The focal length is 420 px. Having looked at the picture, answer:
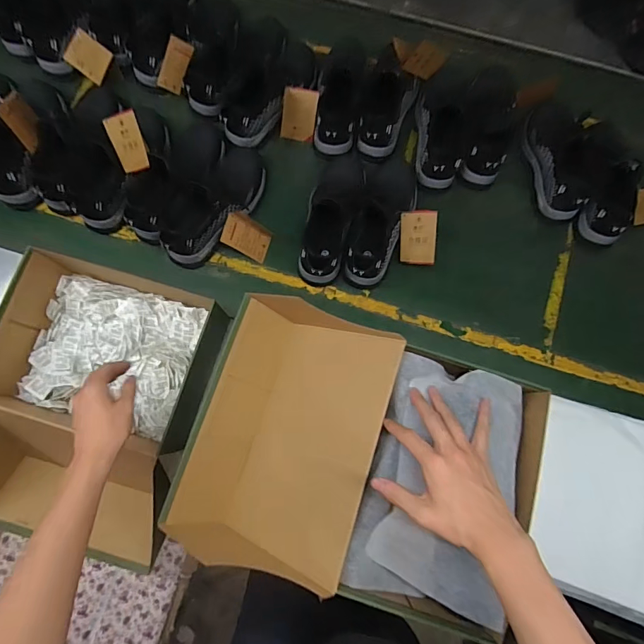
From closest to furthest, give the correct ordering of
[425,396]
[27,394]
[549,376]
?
[425,396], [27,394], [549,376]

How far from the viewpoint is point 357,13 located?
0.971 m

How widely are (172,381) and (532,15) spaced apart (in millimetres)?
1105

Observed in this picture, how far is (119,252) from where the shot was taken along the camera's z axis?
1.005 m

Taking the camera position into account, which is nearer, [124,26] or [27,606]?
[27,606]

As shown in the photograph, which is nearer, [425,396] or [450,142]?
[425,396]

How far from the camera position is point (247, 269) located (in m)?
0.845

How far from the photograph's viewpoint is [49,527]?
0.402 metres

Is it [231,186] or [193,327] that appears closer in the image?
[193,327]

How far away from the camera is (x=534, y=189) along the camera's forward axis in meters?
0.884

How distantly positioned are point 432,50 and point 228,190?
511 millimetres

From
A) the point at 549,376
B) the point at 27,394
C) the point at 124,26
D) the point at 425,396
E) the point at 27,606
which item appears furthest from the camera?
the point at 124,26

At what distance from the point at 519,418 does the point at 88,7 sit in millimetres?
1146

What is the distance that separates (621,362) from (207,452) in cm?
93.4

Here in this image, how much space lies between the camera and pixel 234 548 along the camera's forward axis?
507 millimetres

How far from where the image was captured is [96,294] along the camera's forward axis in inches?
29.98

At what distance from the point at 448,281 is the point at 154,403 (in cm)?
65.9

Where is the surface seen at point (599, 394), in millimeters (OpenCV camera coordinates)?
(531, 140, 802)

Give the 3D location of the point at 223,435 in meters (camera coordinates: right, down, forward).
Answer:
(-0.131, 0.151, 0.555)

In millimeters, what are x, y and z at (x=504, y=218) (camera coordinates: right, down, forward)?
(395, -224, 908)

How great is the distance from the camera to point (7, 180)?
2.656 feet

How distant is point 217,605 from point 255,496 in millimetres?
1066

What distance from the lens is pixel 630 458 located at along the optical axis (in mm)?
750
